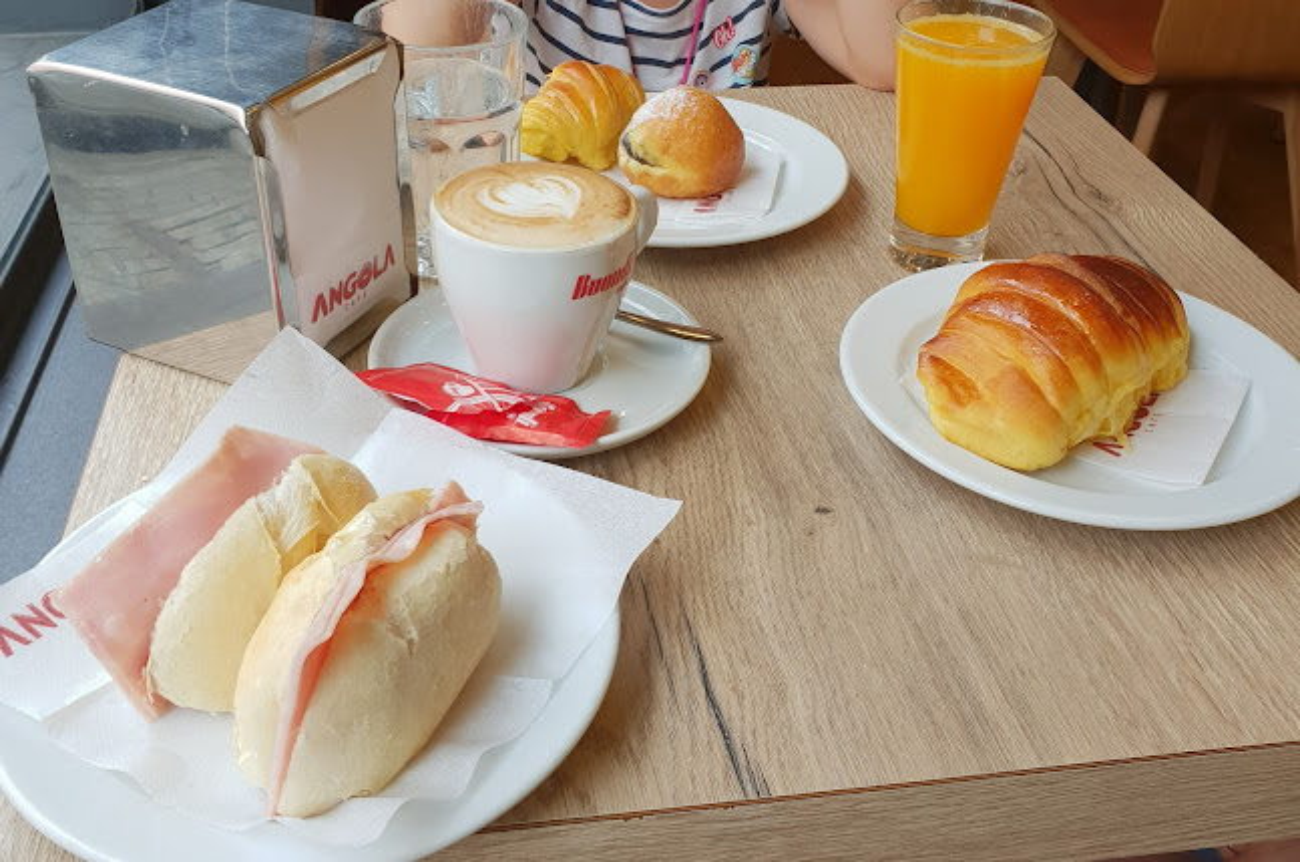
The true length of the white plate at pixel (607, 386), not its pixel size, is 15 cm.
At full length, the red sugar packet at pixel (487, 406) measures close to 10 cm.
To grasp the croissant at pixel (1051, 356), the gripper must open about 8 cm.
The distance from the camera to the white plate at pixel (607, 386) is 82 cm.
